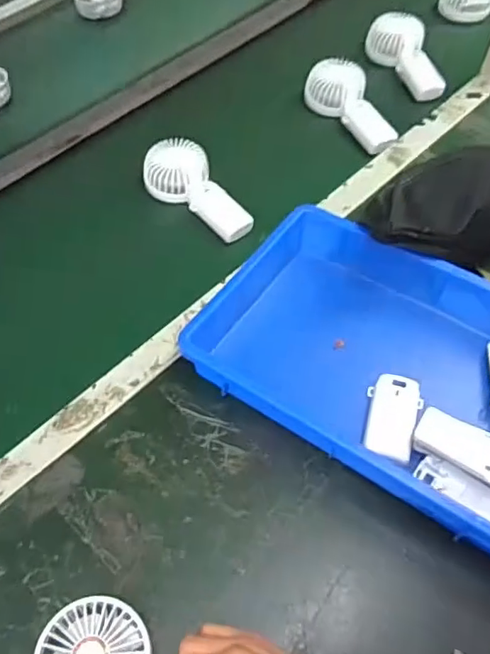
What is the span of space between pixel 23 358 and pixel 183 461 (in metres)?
0.265

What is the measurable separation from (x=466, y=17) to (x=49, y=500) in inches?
43.54

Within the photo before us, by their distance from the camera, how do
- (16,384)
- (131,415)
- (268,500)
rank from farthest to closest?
(16,384) → (131,415) → (268,500)

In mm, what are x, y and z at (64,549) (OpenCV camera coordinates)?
(-165, 203, 467)

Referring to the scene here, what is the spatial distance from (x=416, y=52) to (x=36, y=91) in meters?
0.640

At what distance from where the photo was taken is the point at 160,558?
468 mm

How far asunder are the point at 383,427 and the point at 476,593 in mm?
158

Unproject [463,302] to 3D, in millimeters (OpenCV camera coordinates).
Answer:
(234, -24, 618)

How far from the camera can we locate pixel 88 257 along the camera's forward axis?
69.8 centimetres

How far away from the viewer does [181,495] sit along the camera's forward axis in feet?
1.648

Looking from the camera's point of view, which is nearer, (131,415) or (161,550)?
(161,550)

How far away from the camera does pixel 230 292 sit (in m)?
0.586

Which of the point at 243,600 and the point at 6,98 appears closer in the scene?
the point at 243,600

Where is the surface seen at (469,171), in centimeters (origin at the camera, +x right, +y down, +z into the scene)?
(24.7, -17.1, 65.0)

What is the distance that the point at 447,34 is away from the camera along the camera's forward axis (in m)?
1.099

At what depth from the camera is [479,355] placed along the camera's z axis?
605 mm

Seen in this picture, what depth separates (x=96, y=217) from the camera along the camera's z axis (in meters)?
0.729

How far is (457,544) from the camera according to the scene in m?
0.468

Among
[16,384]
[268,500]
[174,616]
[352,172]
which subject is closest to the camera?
[174,616]

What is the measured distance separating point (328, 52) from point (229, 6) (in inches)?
28.98

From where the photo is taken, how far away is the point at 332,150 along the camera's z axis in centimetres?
84.1

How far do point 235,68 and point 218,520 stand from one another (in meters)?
0.784
